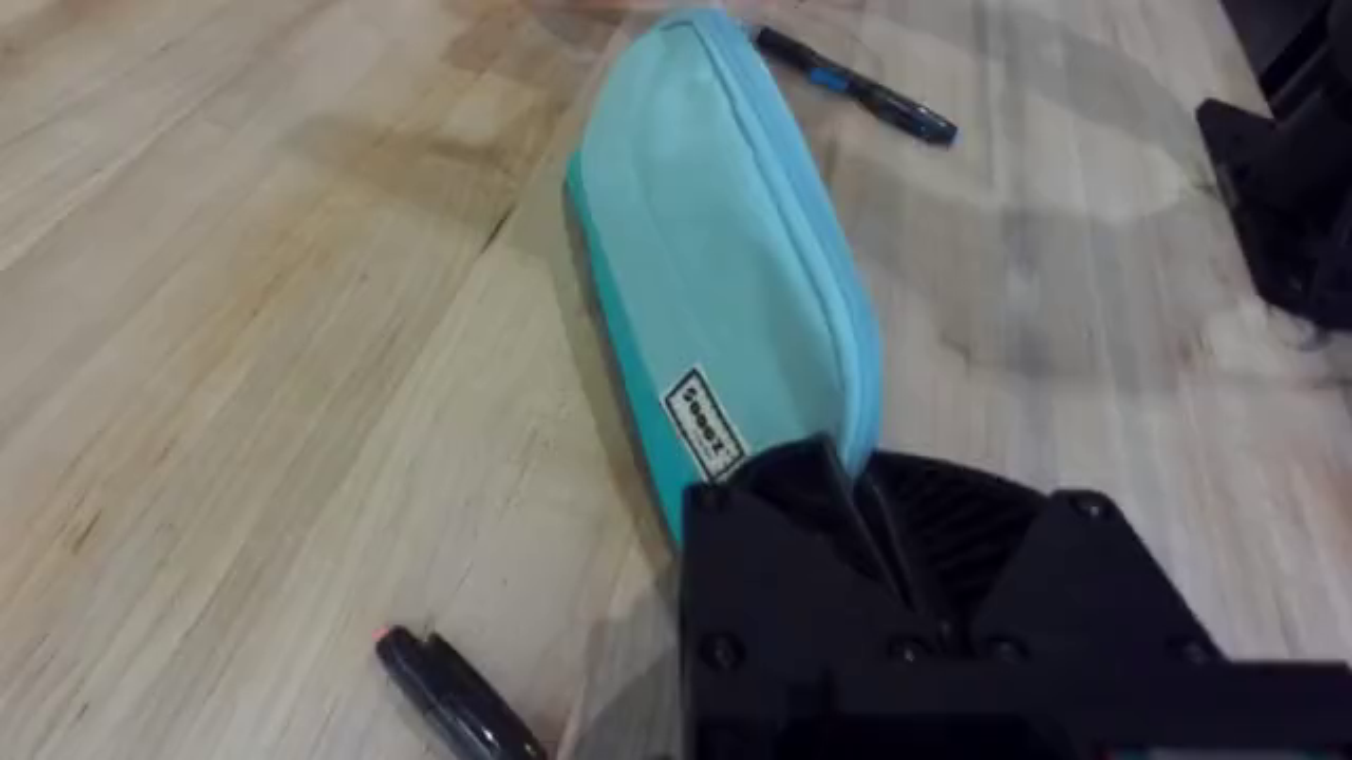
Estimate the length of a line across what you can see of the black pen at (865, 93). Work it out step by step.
Actual size ~ 13.0 cm
Edges: (755, 37), (954, 139)
Size in pixels = sqrt((954 - 755)**2 + (139 - 37)**2) = 224 px
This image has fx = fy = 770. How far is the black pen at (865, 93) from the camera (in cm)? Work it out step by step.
Depth = focal length * actual size / size in pixels = 770 * 13.0 / 224 = 44.7 cm
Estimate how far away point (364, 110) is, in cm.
34.8
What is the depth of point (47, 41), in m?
0.331
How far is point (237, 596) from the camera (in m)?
0.218
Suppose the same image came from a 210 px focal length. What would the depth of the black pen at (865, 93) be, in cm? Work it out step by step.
Depth = focal length * actual size / size in pixels = 210 * 13.0 / 224 = 12.2 cm
